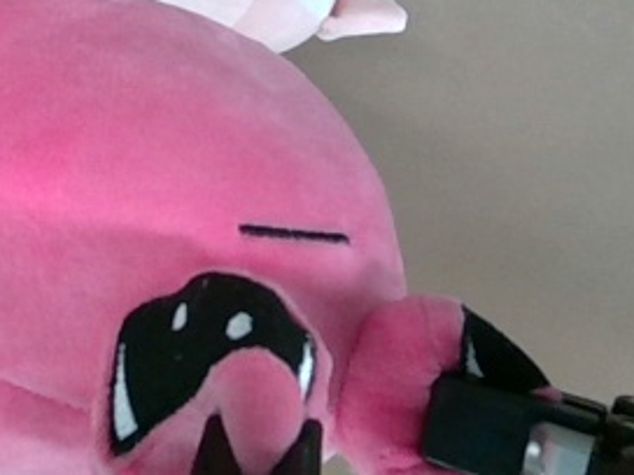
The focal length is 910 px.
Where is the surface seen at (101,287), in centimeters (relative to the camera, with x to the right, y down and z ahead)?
(-4.2, 1.0, 17.9)

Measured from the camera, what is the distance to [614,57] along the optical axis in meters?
0.636

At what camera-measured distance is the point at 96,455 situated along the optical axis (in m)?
0.161

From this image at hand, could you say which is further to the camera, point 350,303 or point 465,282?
point 465,282

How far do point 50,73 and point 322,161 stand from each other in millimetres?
62

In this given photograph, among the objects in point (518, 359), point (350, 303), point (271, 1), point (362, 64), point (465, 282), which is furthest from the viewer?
point (465, 282)

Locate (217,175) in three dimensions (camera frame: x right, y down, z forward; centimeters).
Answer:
(-2.1, -1.3, 18.8)

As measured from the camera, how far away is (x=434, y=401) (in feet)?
0.724

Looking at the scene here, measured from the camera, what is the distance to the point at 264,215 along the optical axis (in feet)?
0.622

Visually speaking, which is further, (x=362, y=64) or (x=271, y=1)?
(x=362, y=64)

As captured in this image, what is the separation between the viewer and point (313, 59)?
0.556 metres

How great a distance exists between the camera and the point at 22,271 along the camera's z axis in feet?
0.586

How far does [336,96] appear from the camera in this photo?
1.887ft

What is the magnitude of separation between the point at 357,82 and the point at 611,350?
350mm

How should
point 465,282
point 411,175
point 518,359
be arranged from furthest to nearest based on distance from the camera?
point 465,282 > point 411,175 > point 518,359

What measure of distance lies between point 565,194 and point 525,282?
0.075m

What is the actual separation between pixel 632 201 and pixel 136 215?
0.592 meters

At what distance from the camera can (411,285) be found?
659 millimetres

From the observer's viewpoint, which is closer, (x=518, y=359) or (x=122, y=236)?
(x=122, y=236)

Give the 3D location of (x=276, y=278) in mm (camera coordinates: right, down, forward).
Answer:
(-8, 8, 189)

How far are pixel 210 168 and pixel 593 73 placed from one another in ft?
1.669

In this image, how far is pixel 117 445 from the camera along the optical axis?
0.516 ft

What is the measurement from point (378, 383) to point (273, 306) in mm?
65
